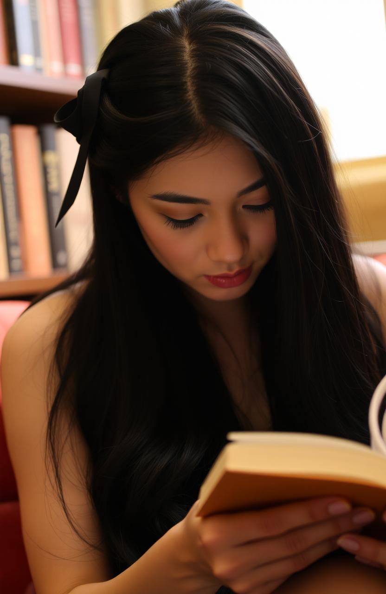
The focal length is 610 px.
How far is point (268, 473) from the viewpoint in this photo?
374 mm

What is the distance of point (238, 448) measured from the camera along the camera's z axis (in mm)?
387

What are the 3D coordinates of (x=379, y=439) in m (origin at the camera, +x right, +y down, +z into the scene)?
(0.14, 0.11, 0.47)

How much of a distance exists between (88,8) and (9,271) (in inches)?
25.4

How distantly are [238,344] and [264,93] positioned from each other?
43cm

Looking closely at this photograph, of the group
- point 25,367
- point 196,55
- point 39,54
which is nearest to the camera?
point 196,55

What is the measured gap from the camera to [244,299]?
1016 millimetres

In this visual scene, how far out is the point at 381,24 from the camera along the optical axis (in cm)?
140

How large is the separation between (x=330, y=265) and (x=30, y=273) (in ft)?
2.42

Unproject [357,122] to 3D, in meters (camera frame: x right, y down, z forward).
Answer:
(0.40, -0.42, 1.46)

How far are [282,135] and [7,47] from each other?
818 mm

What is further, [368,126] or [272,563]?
[368,126]

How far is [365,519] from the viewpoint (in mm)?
483

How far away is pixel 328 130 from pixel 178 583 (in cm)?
78

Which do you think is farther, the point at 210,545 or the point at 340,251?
the point at 340,251

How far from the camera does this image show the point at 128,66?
765 millimetres

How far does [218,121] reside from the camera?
27.2 inches

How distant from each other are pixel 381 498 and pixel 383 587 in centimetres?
22

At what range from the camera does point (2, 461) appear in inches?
36.4

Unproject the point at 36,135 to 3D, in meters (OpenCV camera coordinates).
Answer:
(-0.35, -0.36, 1.37)

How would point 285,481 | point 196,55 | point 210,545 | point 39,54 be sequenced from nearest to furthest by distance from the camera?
point 285,481 → point 210,545 → point 196,55 → point 39,54

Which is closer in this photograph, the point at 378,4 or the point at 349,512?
the point at 349,512

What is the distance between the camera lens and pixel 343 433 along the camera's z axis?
33.4 inches
